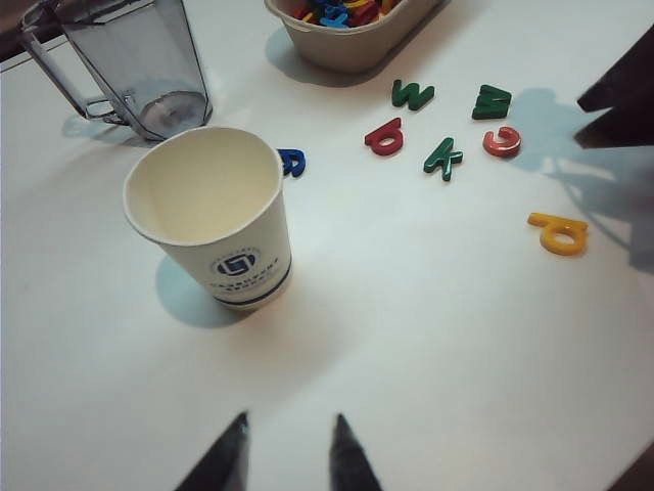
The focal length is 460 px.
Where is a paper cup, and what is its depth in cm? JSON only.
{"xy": [202, 193], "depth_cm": 25.5}
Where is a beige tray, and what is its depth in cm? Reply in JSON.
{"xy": [353, 50], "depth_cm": 35.0}
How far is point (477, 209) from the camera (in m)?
0.293
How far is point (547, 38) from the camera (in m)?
0.377
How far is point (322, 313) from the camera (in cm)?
26.5
